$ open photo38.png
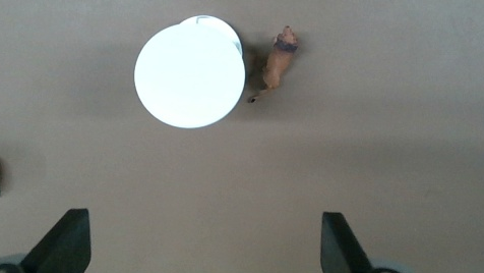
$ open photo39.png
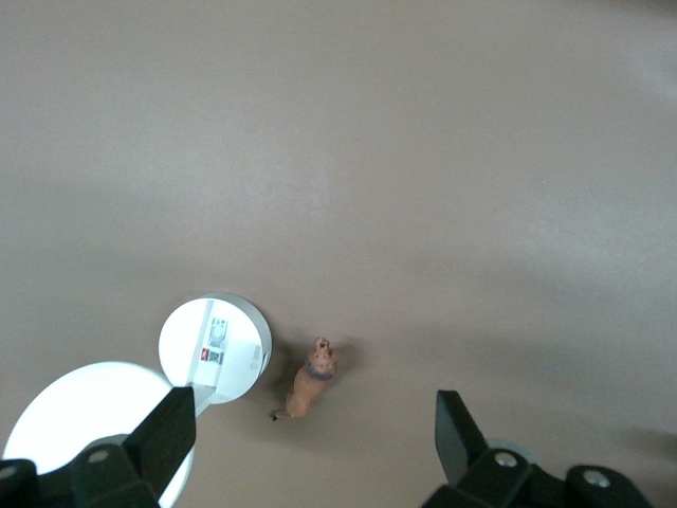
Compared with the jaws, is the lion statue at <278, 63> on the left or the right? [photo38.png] right
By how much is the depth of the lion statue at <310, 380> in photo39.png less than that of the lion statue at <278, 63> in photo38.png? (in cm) 17.2 centimeters
